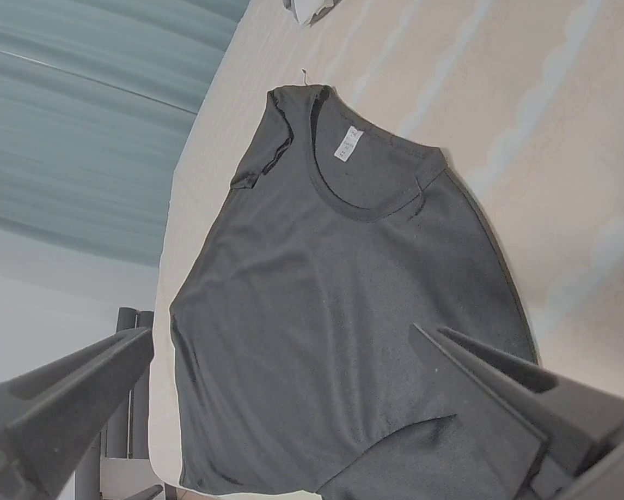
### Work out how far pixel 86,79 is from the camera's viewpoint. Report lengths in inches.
42 in

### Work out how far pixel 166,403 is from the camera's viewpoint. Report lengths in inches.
25 in

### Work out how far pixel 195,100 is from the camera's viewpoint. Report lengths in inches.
55 in

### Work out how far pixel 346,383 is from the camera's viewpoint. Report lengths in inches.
8 in

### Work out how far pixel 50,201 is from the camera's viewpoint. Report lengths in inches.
62 in

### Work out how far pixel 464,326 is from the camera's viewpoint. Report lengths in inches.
6 in

